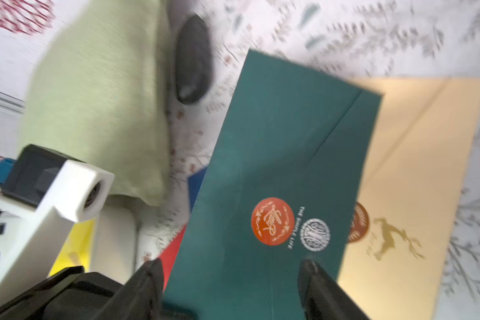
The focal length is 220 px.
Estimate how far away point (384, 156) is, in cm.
16.1
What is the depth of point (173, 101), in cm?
37.6
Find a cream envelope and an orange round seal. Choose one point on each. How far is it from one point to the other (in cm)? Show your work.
Cream envelope: pixel (427, 121), depth: about 15.2 cm
Orange round seal: pixel (272, 216), depth: about 13.9 cm
Gap across the image: about 12.6 cm
Depth gap = 15.2 - 13.9 = 1.3 cm
Straight-line distance = sqrt(gap across the image^2 + depth gap^2) = sqrt(12.6^2 + 1.3^2) = 12.7 cm
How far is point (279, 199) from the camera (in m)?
0.142
